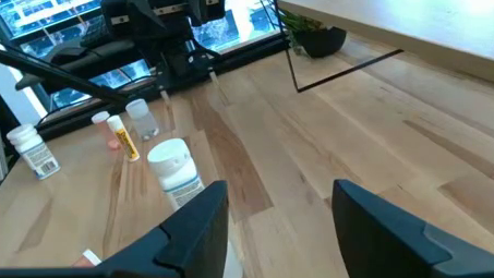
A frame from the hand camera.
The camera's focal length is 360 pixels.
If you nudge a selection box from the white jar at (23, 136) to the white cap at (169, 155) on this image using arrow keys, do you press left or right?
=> Right.
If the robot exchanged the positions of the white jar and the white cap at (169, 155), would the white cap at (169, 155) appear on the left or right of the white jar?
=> Left.
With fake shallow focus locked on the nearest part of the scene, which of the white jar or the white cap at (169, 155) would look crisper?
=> The white cap.
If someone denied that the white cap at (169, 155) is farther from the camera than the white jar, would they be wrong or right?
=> Right.
